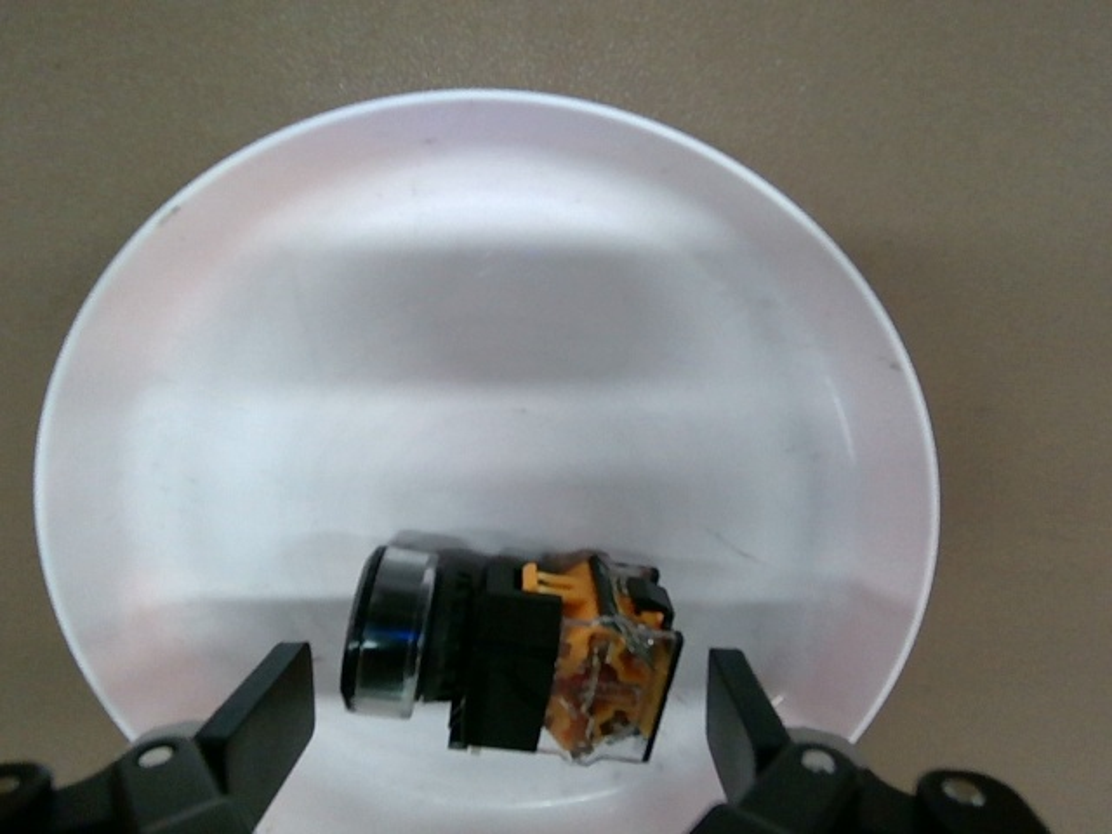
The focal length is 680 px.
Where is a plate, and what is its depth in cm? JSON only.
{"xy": [487, 332], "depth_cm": 14.4}
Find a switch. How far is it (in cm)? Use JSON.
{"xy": [515, 652], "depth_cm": 13.6}
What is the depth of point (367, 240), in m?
0.136
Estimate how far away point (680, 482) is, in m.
0.154
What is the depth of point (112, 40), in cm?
12.8
